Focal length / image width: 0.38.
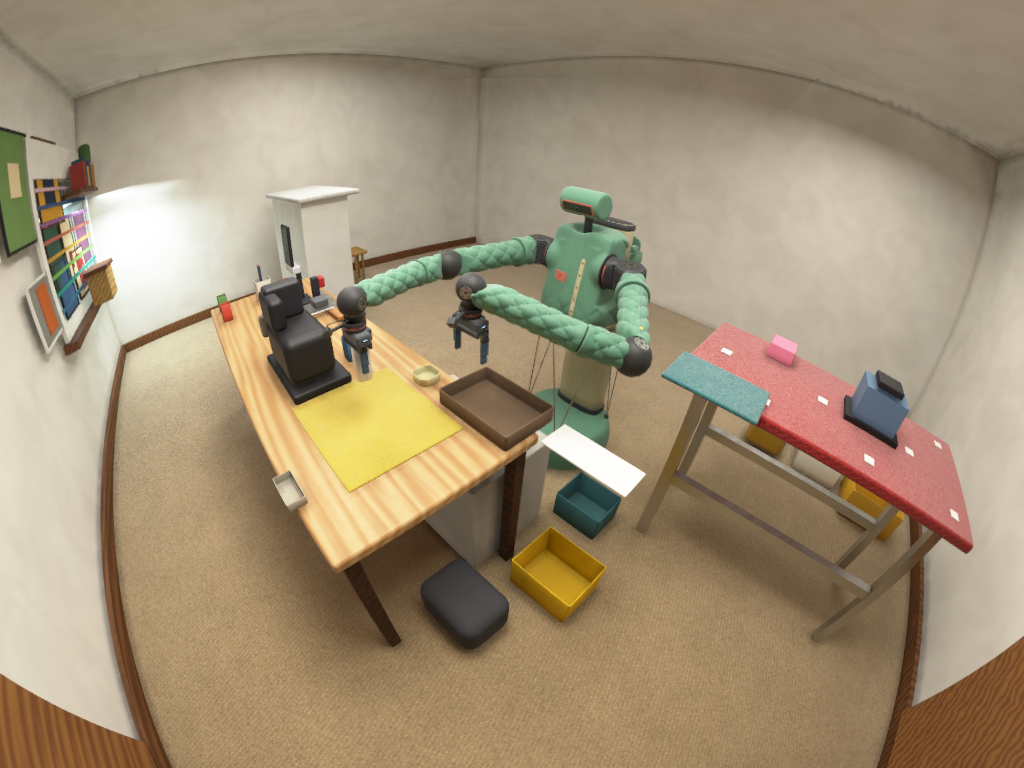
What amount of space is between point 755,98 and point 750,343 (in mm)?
3004

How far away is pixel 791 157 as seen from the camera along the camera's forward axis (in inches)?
99.54

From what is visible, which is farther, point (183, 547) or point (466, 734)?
point (183, 547)

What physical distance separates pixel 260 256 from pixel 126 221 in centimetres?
171.9

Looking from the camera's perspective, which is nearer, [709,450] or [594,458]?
[594,458]

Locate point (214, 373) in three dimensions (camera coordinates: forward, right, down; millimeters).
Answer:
(2593, -2477, -87)

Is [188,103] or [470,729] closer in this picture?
[470,729]

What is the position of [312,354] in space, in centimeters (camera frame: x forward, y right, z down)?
(123.2, -69.2, -10.2)

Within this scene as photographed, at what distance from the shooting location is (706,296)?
378.1 centimetres

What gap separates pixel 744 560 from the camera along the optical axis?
1574mm

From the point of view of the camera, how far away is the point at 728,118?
9.102 ft

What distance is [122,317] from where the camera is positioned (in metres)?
2.650

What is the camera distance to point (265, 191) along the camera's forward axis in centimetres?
338.3

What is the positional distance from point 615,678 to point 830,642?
112.3 centimetres

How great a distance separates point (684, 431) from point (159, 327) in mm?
4942

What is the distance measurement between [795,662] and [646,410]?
6.065 feet

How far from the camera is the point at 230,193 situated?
10.131ft

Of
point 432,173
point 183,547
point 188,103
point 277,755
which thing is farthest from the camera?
point 432,173

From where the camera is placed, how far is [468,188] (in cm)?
543.8

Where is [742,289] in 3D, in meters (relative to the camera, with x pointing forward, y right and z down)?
(3.454, 2.371, -0.972)

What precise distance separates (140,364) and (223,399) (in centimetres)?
160.3

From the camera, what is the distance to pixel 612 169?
3927 mm

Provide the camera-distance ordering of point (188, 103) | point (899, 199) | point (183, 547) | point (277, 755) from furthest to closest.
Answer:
point (188, 103) → point (899, 199) → point (183, 547) → point (277, 755)
